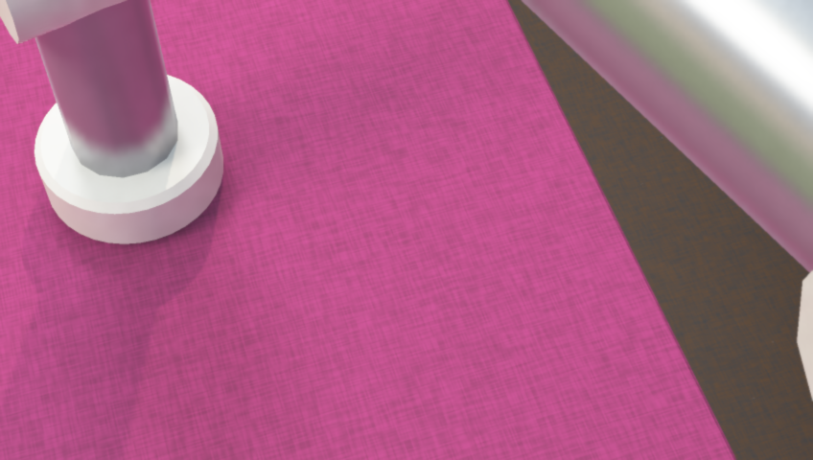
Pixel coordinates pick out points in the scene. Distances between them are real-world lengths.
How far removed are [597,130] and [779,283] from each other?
1.017 feet

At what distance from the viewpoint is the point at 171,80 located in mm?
758

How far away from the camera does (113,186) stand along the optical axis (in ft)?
2.36

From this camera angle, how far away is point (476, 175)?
76.3cm

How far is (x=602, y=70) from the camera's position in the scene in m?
0.28

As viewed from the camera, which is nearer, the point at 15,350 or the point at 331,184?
the point at 15,350

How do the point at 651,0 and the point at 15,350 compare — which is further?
the point at 15,350

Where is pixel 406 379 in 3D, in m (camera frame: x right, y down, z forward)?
(0.000, 0.073, 0.693)

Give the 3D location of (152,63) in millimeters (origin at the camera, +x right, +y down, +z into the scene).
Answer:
(-122, -80, 678)

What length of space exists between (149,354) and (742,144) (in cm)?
49.1

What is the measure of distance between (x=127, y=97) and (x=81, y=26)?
5.4 cm

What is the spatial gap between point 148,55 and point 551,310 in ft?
0.77

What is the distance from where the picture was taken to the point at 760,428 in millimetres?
1588

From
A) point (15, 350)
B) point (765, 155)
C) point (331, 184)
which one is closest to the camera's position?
point (765, 155)

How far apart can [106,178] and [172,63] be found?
0.12 metres

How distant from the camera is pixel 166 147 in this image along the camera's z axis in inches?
28.46

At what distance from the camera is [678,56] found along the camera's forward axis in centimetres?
25.9

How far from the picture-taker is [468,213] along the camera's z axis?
749 mm

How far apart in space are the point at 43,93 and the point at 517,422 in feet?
1.09

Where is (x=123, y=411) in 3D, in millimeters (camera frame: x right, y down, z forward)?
(-137, 88, 684)

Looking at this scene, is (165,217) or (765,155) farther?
(165,217)

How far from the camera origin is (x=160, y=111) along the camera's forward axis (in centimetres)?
70.3

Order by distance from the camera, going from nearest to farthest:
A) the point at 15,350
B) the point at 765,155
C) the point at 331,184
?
the point at 765,155, the point at 15,350, the point at 331,184
